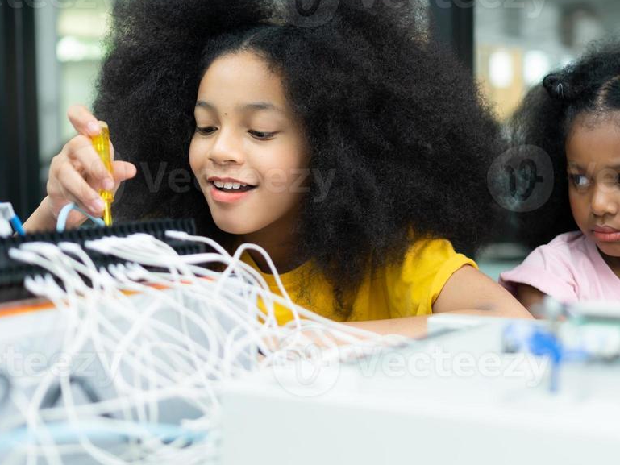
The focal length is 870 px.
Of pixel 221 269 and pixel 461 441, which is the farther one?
pixel 221 269

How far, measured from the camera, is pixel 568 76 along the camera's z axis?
1.32 metres

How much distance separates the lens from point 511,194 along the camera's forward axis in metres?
1.39

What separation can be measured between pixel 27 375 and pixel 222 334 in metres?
0.17

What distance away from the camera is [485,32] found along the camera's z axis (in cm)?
534

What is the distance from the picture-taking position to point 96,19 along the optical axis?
18.7 ft

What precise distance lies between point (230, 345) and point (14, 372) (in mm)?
162

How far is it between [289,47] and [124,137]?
12.9 inches

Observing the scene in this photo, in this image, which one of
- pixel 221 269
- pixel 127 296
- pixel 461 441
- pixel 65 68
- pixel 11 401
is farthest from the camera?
pixel 65 68

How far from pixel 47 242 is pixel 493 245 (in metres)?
0.88

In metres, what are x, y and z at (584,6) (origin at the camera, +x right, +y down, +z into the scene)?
(3.19, -2.63, 9.91)

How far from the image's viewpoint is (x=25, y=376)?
574mm

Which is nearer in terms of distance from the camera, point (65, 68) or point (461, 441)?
point (461, 441)

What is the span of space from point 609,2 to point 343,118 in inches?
390

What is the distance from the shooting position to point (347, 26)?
3.86 feet

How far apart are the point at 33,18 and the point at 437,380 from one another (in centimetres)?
236

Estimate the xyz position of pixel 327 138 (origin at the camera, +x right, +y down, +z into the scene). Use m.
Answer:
(0.02, -0.12, 1.15)

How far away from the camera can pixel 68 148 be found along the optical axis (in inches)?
42.9

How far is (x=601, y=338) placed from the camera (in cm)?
51

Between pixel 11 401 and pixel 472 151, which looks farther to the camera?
pixel 472 151

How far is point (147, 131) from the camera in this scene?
131 cm

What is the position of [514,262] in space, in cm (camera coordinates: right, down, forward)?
(59, 9, 249)

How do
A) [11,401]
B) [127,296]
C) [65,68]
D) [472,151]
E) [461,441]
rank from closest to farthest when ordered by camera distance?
[461,441] < [11,401] < [127,296] < [472,151] < [65,68]
